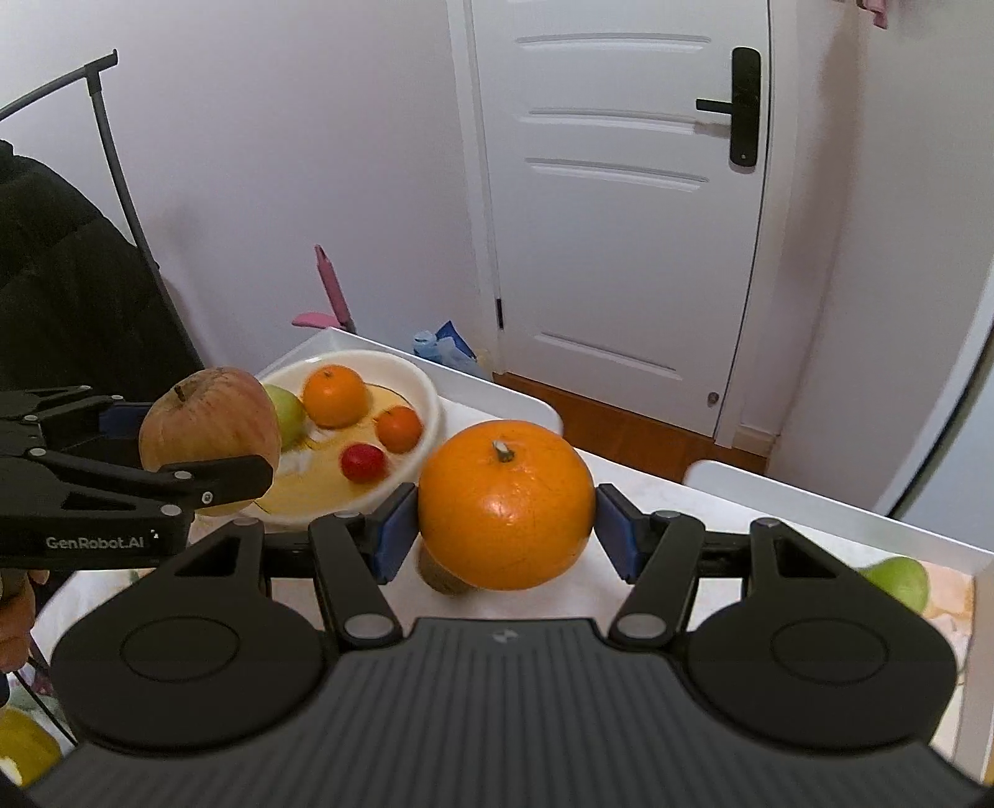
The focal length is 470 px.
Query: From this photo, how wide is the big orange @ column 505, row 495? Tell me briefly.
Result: 5.0 centimetres, roughly.
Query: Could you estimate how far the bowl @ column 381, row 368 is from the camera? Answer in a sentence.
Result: That's 42.5 centimetres.
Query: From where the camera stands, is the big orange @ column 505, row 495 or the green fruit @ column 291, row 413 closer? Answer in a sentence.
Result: The closer one is the big orange.
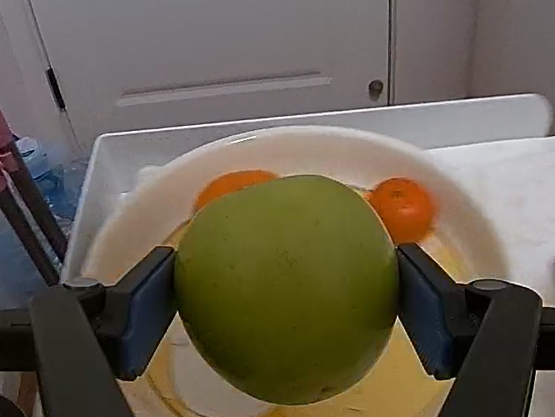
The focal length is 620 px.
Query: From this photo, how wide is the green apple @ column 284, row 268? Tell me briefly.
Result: 4.8 centimetres, roughly.
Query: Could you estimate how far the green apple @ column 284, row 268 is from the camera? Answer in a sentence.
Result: That's 11.9 centimetres.
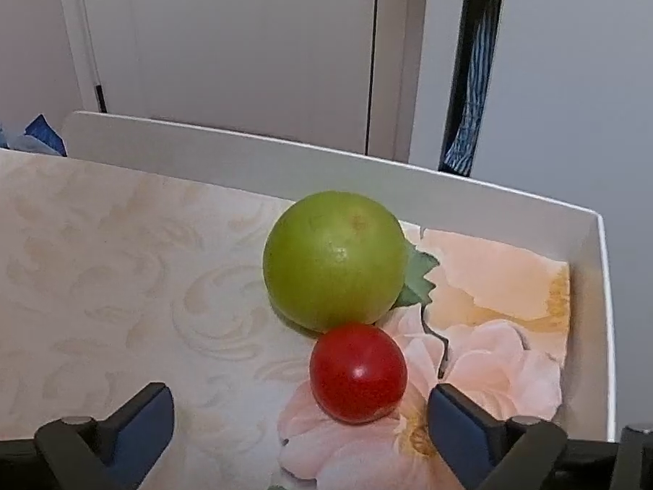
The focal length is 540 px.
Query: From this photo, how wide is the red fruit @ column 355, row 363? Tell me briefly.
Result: 3.2 centimetres, roughly.
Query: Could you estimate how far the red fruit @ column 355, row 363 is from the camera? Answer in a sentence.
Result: That's 16.8 centimetres.
